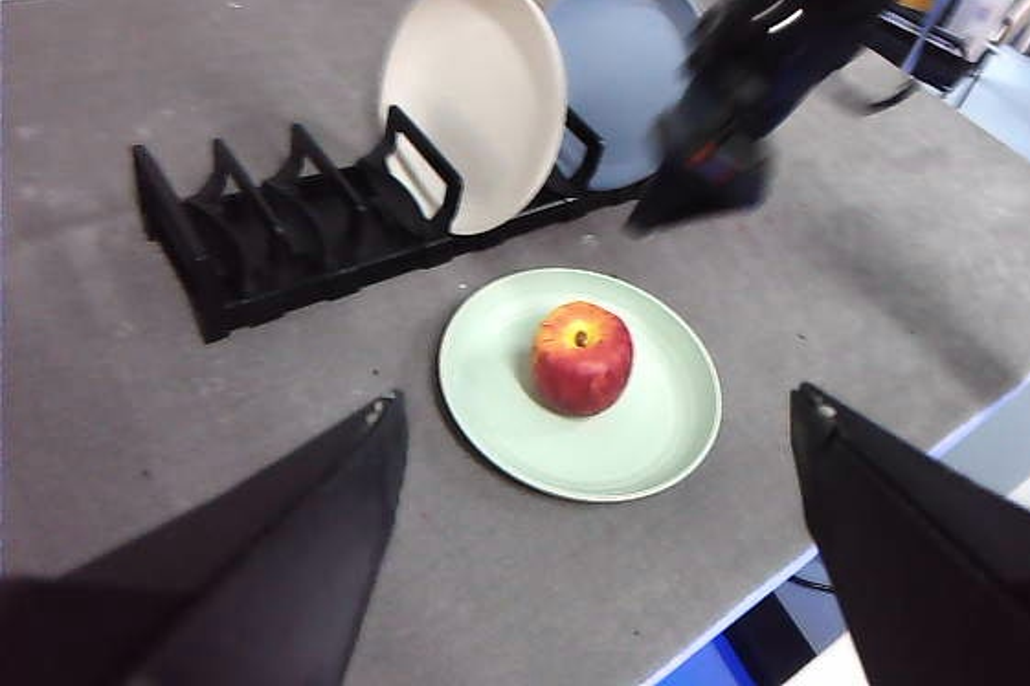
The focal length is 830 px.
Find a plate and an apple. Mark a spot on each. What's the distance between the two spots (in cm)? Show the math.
Plate: pixel (652, 431), depth ≈ 58.3 cm
Apple: pixel (581, 356), depth ≈ 54.0 cm
Difference across the image ≈ 7.6 cm
Depth difference = 58.3 - 54.0 = 4.3 cm
Straight-line distance = √(difference across the image² + depth difference²) = √(7.6² + 4.3²) = 8.7 cm
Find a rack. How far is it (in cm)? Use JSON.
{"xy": [276, 237], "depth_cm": 61.1}
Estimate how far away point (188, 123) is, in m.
0.703
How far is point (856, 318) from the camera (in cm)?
73.1
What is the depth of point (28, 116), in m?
0.663
